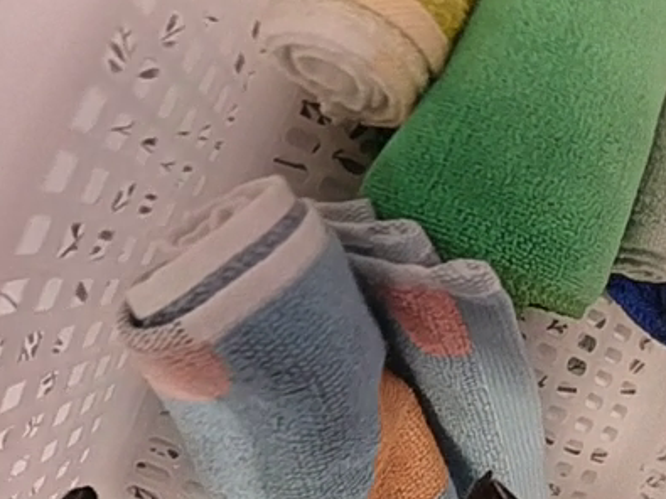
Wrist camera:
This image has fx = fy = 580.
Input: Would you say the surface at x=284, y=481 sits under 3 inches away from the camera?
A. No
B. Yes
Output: A. No
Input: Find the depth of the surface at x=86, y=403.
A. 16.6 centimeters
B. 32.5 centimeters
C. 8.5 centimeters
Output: A. 16.6 centimeters
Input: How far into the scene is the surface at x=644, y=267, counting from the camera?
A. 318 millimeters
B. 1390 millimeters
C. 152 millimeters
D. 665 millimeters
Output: C. 152 millimeters
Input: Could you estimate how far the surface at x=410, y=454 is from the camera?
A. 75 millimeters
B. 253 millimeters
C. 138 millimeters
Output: C. 138 millimeters
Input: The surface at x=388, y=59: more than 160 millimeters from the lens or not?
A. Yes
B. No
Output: B. No
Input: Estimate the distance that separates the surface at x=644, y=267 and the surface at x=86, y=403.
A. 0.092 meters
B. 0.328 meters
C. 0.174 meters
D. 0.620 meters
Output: C. 0.174 meters
